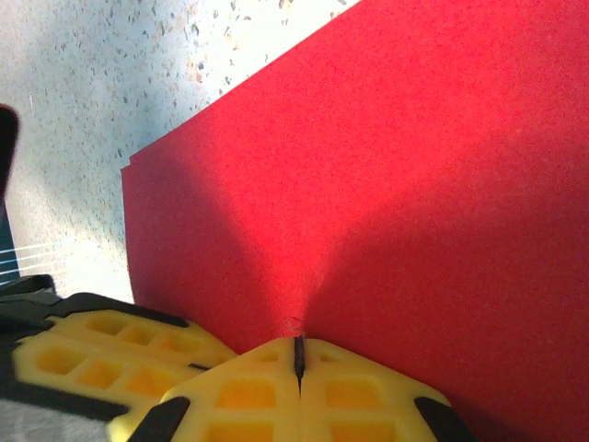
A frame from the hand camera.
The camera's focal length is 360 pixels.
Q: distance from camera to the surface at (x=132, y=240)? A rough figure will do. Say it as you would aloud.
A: Seventeen centimetres
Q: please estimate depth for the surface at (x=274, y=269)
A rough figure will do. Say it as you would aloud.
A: Ten centimetres
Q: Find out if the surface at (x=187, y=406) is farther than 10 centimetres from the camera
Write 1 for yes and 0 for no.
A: 0
